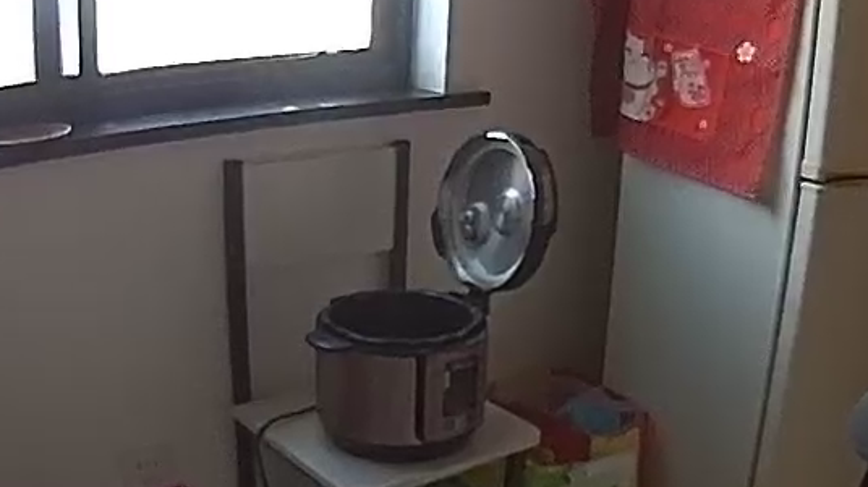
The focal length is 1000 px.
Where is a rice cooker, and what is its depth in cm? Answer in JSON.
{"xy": [399, 358], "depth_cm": 146.1}
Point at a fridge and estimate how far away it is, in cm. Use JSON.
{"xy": [750, 314], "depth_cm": 179.2}
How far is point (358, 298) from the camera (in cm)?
162.3
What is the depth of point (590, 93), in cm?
204.3
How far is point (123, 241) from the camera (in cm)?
148.9
